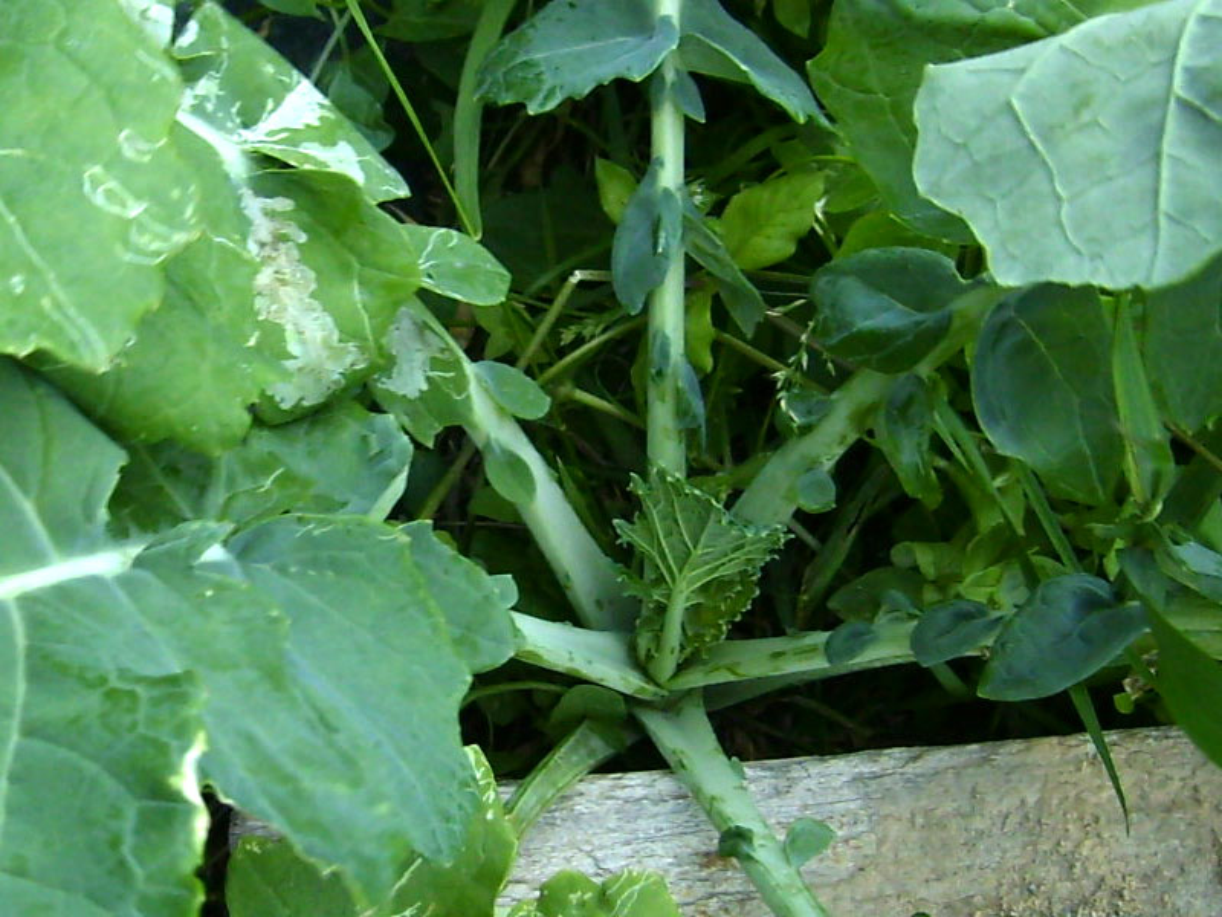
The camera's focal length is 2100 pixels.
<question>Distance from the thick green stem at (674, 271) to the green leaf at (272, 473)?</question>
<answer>183 millimetres</answer>
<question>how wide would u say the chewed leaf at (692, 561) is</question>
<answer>59 millimetres</answer>
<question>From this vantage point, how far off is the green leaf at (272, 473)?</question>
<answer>707 millimetres</answer>
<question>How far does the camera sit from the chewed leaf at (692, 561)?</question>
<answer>777 millimetres</answer>
